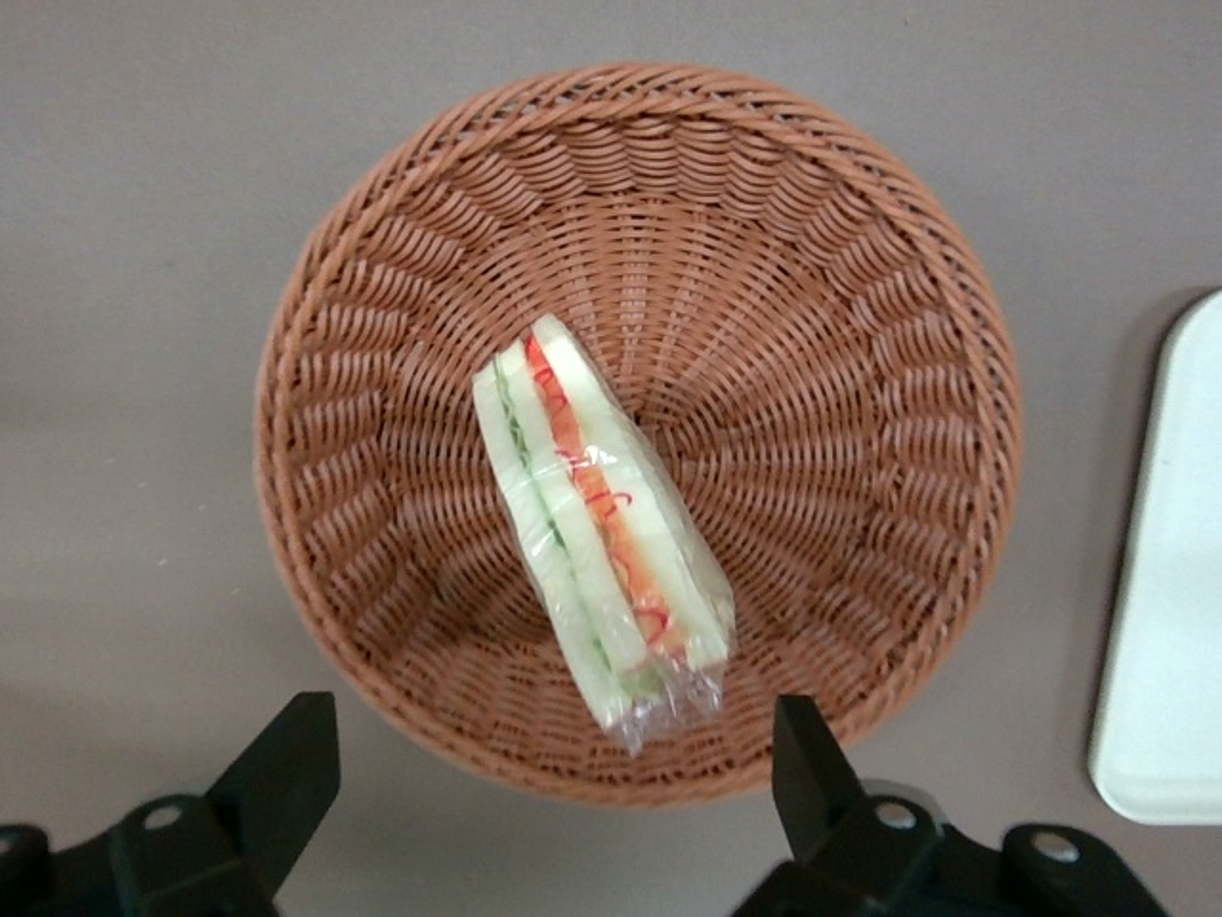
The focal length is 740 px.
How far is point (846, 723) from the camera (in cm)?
30.9
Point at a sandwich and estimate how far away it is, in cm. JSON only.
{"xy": [602, 528], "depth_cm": 24.3}
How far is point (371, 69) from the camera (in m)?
0.299
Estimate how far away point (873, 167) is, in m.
0.253
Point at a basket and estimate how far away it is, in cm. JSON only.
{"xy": [841, 325], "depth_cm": 31.1}
